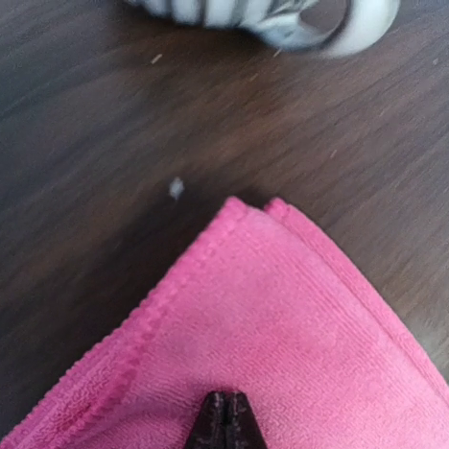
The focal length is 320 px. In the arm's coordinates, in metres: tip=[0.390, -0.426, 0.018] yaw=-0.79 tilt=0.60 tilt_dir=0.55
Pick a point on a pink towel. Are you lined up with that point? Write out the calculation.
Pink towel: pixel (264, 312)
Spot straight below the gripper: (223, 402)
Gap right in the image ≈ 0.009 m
Gap up in the image ≈ 0.032 m
Image right, in the arm's axes = (cos(yaw), sin(yaw)) = (cos(-0.79), sin(-0.79)) = (0.704, -0.710)
Image up, in the arm's axes = (-sin(yaw), cos(yaw)) = (0.710, 0.704)
Move = gap right * image right + gap up * image up = 0.009 * (0.704, -0.710) + 0.032 * (0.710, 0.704) = (0.029, 0.016) m
Target = tip + move = (0.390, -0.426) + (0.029, 0.016) = (0.419, -0.410) m
Length of the move = sqrt(0.029^2 + 0.016^2) = 0.033 m
Lined up (within 0.02 m)? 0.033 >= 0.02, so no
